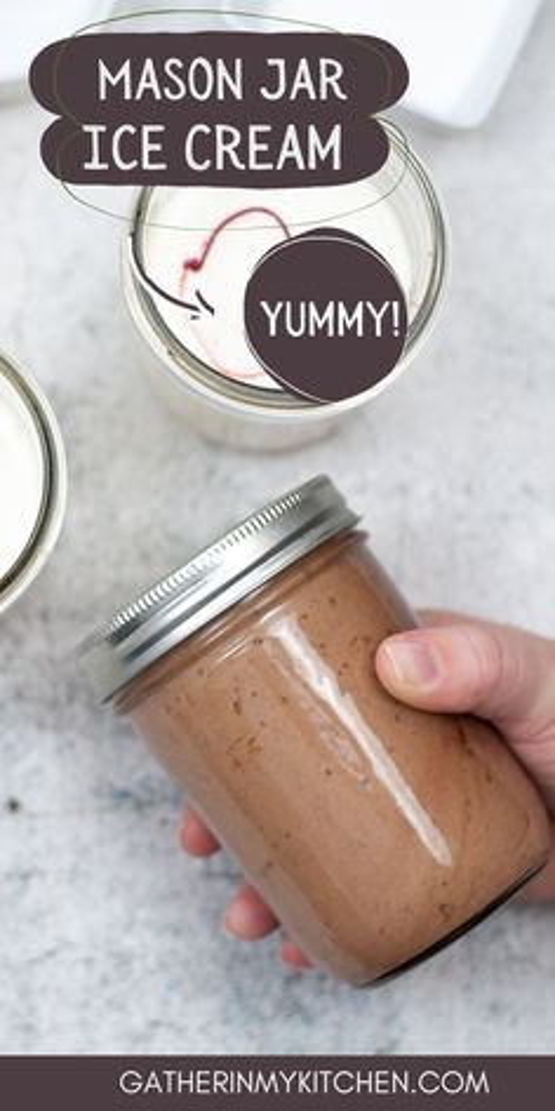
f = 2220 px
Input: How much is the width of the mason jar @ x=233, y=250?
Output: 9.5 cm.
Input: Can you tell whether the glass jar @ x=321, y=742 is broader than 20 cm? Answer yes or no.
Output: No.
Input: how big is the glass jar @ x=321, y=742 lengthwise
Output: 11.3 cm.
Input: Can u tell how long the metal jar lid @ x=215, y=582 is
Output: 7.6 cm.
